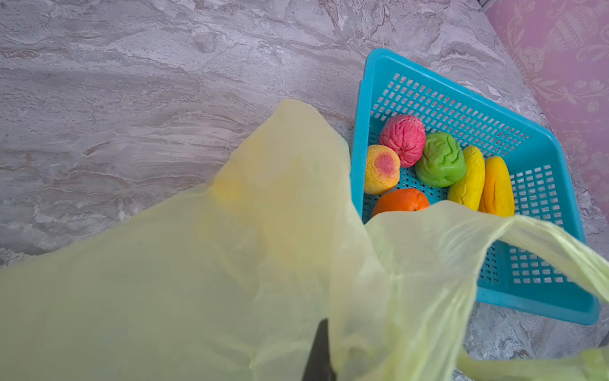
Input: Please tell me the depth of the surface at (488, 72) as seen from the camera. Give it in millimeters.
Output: roughly 603 mm
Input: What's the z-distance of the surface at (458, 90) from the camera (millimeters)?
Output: roughly 381 mm
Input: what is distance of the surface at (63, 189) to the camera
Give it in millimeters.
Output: roughly 310 mm
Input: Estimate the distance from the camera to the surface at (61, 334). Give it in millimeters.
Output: roughly 278 mm
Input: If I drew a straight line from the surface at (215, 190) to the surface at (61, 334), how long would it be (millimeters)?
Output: roughly 162 mm
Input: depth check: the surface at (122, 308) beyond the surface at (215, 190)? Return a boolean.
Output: false
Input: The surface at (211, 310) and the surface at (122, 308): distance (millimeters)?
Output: roughly 75 mm
